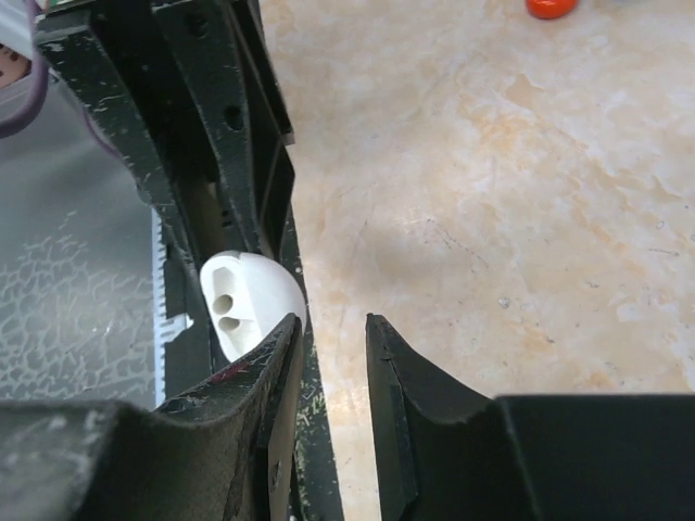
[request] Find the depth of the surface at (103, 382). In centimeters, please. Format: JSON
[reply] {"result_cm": 43.3}
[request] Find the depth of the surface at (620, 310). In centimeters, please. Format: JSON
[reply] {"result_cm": 31.1}
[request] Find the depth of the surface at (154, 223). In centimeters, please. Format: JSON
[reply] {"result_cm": 48.1}
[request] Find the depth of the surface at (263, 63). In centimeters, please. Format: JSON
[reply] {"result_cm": 17.5}
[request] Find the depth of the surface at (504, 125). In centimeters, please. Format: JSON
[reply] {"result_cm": 38.8}
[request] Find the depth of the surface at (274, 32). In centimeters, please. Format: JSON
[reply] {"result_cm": 52.8}
